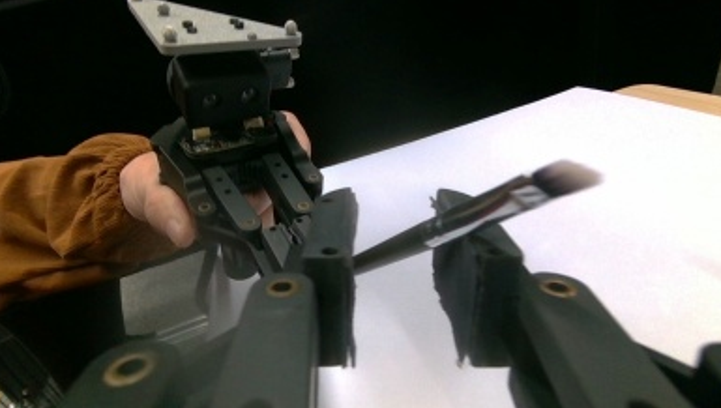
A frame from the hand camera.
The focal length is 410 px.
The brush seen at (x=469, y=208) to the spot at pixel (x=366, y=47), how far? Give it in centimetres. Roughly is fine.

Approximately 85 centimetres.

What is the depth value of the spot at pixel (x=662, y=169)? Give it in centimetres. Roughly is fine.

Approximately 34 centimetres.

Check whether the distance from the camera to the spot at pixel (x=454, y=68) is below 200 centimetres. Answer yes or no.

Yes.

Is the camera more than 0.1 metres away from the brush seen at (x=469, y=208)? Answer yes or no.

No.

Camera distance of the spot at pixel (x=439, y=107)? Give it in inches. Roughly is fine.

Approximately 37 inches.

